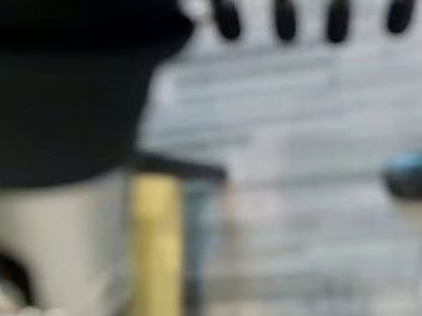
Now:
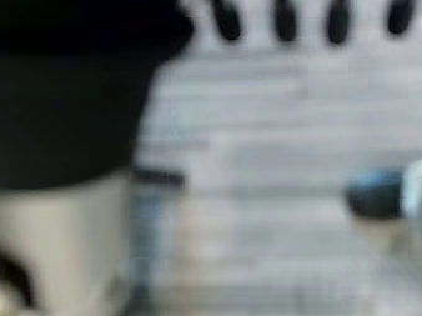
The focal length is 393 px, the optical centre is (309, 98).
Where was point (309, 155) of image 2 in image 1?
[344, 142]
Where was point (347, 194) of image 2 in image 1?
[385, 177]
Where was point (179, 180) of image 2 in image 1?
[221, 174]
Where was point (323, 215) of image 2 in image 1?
[364, 200]
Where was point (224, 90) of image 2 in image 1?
[255, 84]
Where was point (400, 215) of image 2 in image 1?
out of view
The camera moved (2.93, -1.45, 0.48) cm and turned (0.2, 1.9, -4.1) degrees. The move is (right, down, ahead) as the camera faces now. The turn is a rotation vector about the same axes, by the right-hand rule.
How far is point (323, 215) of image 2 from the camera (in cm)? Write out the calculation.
Same point in image 1: (364, 200)
Lens distortion: small
With the camera's turn undone = (364, 200) rotated by (-0.2, -1.9, 4.1) degrees = (343, 204)
Parallax in x = 343 − 323 = 20 px
Pixels from centre = 343 − 309 = 34 px
Depth = (focal length × move right − pixels from centre × move ahead) / parallax = (393 × 2.93 − 34 × 0.48) / 20 = (1151.49 − 16.32) / 20 = 1135.17 / 20 = 56.8 cm
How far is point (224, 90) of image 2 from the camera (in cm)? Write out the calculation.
Same point in image 1: (255, 84)
Lens distortion: small
With the camera's turn undone = (255, 84) rotated by (-0.2, -1.9, 4.1) degrees = (243, 81)
Parallax in x = 243 − 224 = 19 px
Pixels from centre = 243 − 309 = -66 px
Depth = (focal length × move right − pixels from centre × move ahead) / parallax = (393 × 2.93 − (-66) × 0.48) / 19 = (1151.49 − (-31.68)) / 19 = 1183.17 / 19 = 62.3 cm
